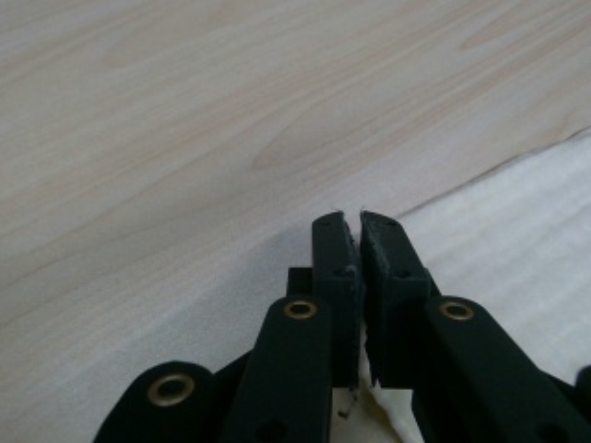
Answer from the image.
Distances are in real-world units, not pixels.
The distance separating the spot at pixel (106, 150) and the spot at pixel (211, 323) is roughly 7.0 cm.
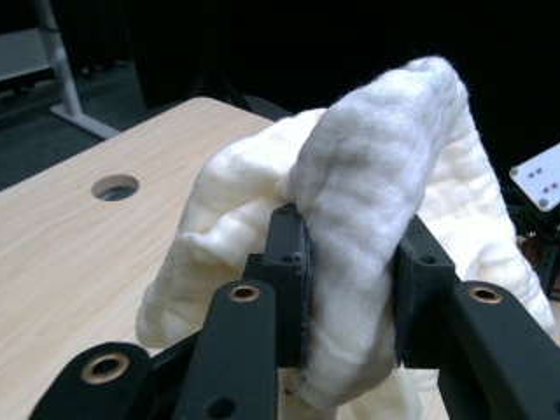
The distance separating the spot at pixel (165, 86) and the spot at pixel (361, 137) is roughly 163.4 cm.
